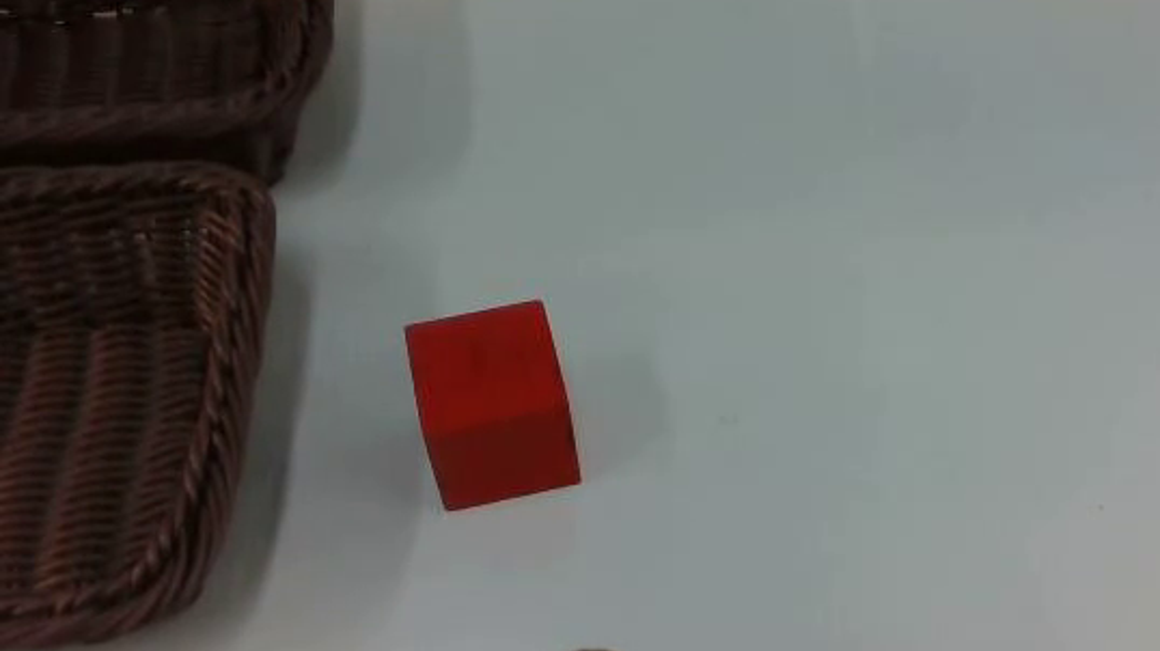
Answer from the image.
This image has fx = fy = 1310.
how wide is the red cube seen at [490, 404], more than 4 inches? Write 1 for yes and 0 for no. 0
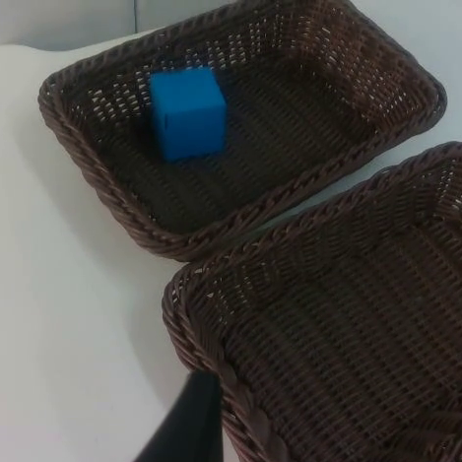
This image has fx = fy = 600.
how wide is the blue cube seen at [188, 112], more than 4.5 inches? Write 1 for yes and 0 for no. 0
